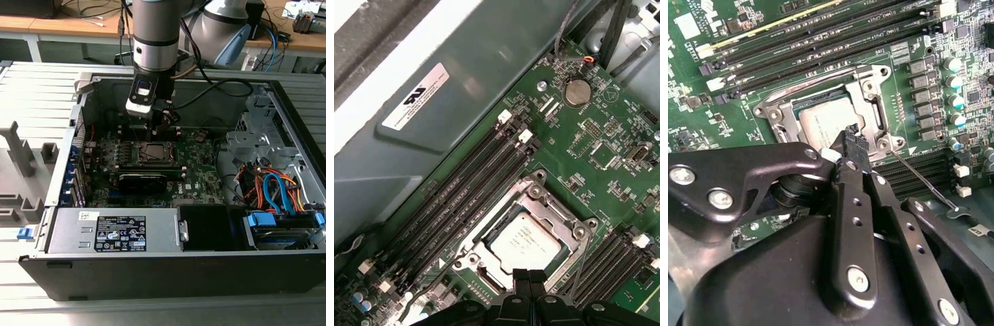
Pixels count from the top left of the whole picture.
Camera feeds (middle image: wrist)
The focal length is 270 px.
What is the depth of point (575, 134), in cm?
21.1
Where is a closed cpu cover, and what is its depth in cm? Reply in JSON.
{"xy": [557, 208], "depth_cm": 20.4}
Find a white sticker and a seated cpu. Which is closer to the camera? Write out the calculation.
White sticker: at (424, 98), depth: about 10.3 cm
Seated cpu: at (523, 240), depth: about 20.1 cm
Compare the depths: 10.3 < 20.1
Answer: white sticker
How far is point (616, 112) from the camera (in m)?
0.212
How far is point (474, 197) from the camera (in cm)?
20.8
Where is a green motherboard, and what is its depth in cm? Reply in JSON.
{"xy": [609, 177], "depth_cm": 21.1}
